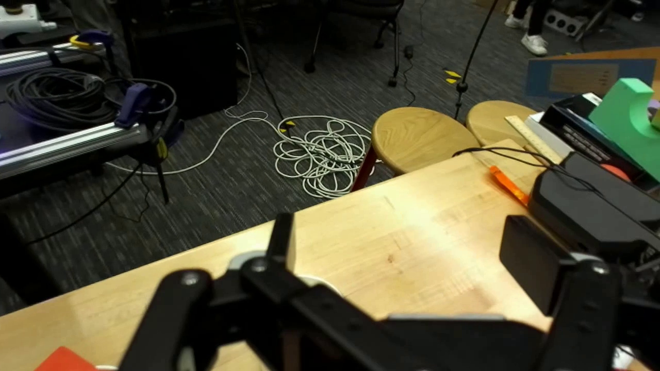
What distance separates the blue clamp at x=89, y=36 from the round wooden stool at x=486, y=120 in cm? About 121.7 cm.
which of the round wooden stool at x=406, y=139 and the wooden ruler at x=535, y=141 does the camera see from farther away The round wooden stool.
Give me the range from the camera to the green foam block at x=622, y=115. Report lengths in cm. About 60.3 cm.
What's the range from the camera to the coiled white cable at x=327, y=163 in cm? About 227.5 cm.
